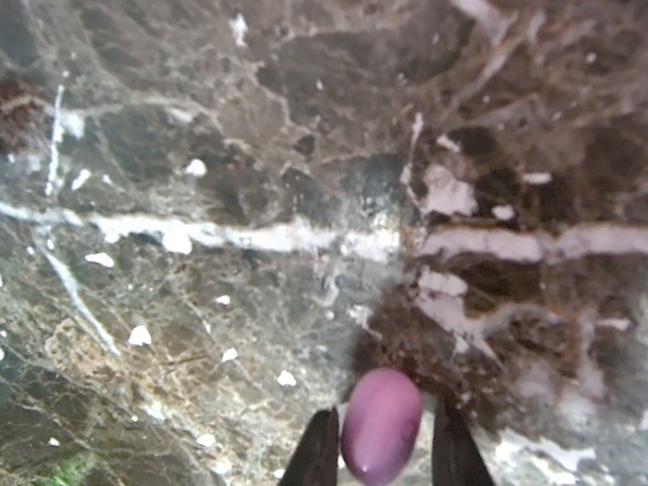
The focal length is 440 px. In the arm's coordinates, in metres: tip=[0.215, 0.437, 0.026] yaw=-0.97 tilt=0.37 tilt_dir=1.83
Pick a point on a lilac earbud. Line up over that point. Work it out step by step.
Lilac earbud: at (381, 444)
Where the gripper would land: (376, 434)
Offset right in the picture ~ 0.004 m
Offset up in the picture ~ 0.006 m (measured parallel to the ground, though from here the point appears below the landing spot)
Picture right, in the arm's axes = (cos(yaw), sin(yaw)) = (cos(-0.97), sin(-0.97)) = (0.565, -0.825)
Picture up, in the arm's axes = (-sin(yaw), cos(yaw)) = (0.825, 0.565)
Move = offset right * picture right + offset up * picture up = 0.004 * (0.565, -0.825) + 0.006 * (0.825, 0.565) = (0.007, 0.000) m
Target = tip + move = (0.215, 0.437) + (0.007, 0.000) = (0.222, 0.437) m
Length of the move = sqrt(0.007**2 + 0.000**2) = 0.007 m
Already lined up (within 0.02 m)? 0.007 < 0.02, so yes
